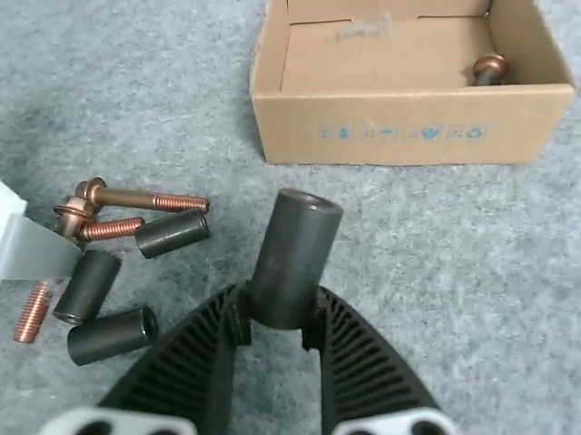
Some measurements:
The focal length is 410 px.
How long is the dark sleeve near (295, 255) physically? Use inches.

Roughly 1.5 inches.

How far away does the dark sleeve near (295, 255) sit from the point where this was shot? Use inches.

I'd say 4.4 inches.

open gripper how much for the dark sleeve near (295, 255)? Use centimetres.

That'd be about 1.9 centimetres.

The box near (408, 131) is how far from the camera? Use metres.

Close to 0.215 metres.

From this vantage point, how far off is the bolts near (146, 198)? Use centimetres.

It's roughly 22.7 centimetres from the lens.

